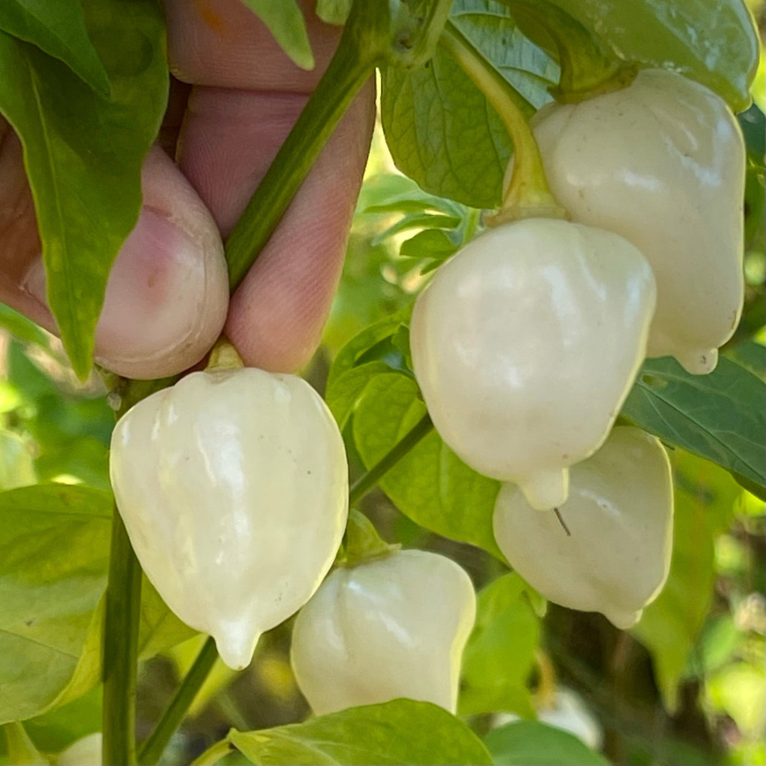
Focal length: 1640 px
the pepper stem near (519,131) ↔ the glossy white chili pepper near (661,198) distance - 1.7 cm
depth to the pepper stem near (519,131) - 17.2 cm
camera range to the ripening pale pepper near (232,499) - 16.3 cm
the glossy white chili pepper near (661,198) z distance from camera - 16.7 cm
